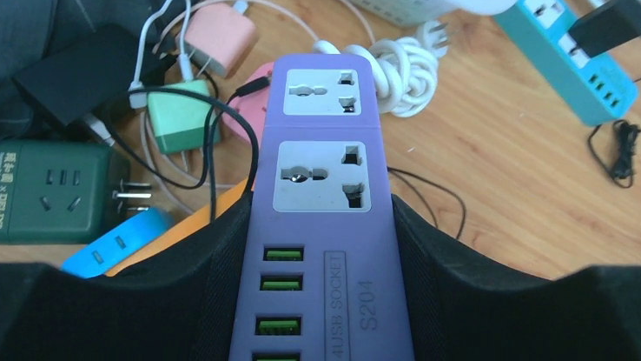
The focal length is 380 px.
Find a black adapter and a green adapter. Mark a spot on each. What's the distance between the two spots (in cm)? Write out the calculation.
Black adapter: at (66, 86), depth ≈ 21.7 cm
Green adapter: at (56, 196), depth ≈ 19.9 cm
Offset across the image ≈ 6.2 cm
Depth offset = 21.7 - 19.9 = 1.8 cm
Straight-line distance = √(offset across the image² + depth offset²) = √(6.2² + 1.8²) = 6.5 cm
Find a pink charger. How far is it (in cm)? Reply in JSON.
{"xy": [250, 104], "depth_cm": 26.8}
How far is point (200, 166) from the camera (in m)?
0.28
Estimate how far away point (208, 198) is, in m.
0.27
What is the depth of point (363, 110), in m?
0.15
